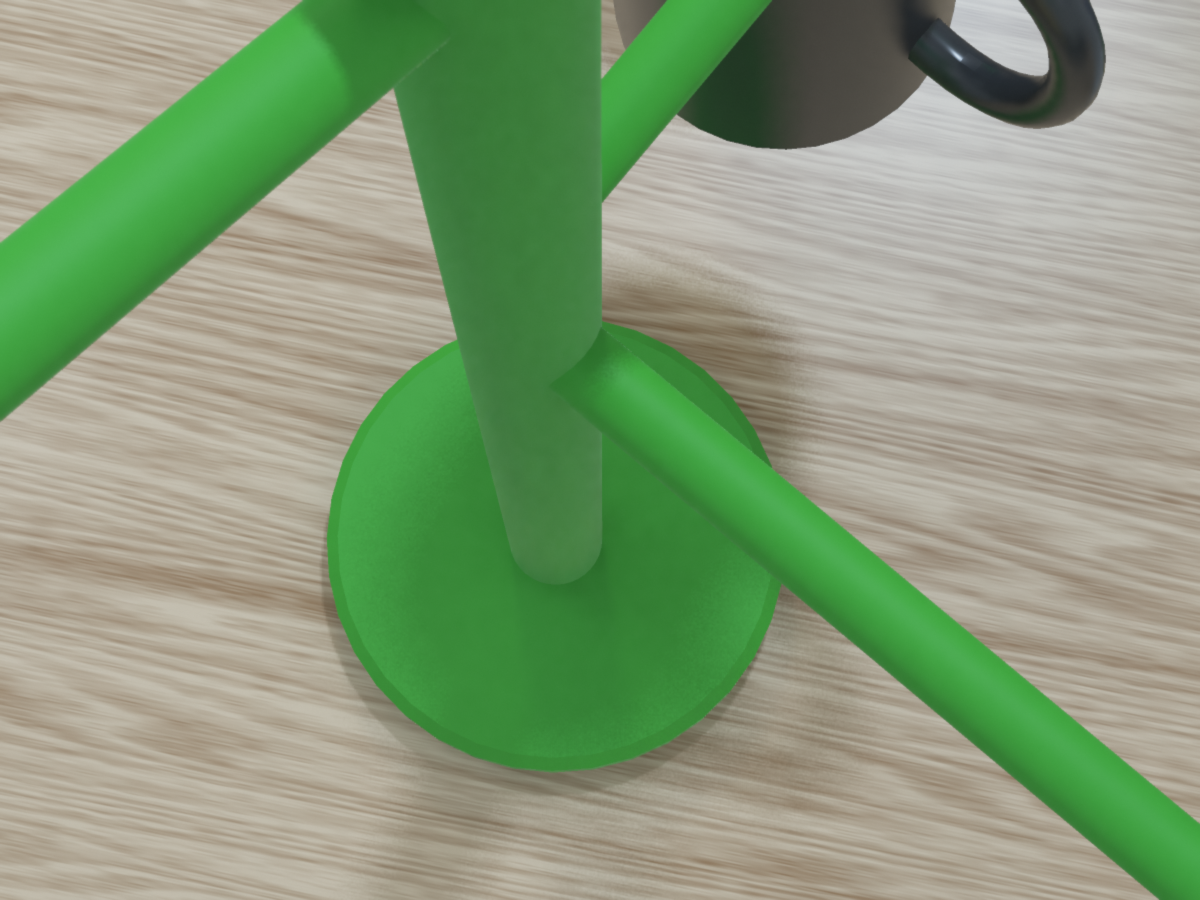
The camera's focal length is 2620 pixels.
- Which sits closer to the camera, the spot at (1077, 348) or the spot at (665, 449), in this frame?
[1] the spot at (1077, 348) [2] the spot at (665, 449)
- 2
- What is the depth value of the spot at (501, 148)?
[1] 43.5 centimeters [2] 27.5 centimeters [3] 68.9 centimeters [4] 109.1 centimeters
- 2
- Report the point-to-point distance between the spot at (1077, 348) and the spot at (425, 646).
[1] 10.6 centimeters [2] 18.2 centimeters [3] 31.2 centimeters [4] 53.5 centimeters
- 2
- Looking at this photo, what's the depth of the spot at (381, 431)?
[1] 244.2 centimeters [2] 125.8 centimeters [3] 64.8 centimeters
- 3
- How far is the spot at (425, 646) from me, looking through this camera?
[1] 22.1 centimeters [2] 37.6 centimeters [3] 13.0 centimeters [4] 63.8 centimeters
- 4
